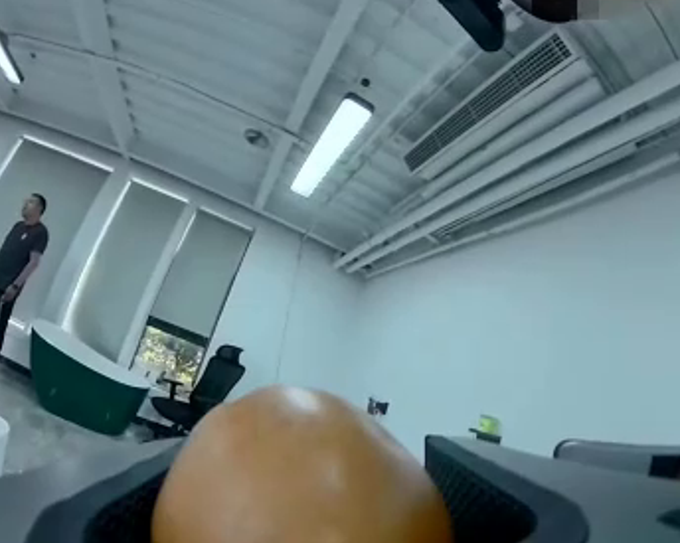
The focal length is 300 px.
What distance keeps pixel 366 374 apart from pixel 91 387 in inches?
98.29

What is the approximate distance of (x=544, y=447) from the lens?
1182mm

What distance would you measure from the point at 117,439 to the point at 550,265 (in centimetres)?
347.5

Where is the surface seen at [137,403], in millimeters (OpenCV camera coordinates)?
(-1751, 1129, 2096)

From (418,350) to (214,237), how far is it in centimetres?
254.4

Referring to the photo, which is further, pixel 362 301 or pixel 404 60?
pixel 362 301

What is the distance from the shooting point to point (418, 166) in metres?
1.98

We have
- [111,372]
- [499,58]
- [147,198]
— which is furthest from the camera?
[147,198]

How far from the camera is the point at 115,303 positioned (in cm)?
269.1

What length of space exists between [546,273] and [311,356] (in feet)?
8.38

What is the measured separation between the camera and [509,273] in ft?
6.34

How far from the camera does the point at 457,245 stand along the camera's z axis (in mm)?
2569

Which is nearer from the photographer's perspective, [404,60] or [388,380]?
[404,60]

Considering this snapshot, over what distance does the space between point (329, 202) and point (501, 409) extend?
246.8 cm

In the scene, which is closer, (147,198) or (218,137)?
(218,137)

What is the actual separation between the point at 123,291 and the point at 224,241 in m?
1.27

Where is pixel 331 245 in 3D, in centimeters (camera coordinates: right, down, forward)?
(-10.6, -31.4, 361.2)

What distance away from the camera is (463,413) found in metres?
1.71

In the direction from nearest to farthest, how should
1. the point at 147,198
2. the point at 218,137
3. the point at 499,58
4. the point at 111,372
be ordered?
1. the point at 499,58
2. the point at 111,372
3. the point at 218,137
4. the point at 147,198

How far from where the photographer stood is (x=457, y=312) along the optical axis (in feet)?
7.22

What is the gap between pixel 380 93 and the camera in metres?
1.82

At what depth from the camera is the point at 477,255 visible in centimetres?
229.0

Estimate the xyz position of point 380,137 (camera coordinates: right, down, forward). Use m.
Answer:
(0.309, -1.010, 2.164)
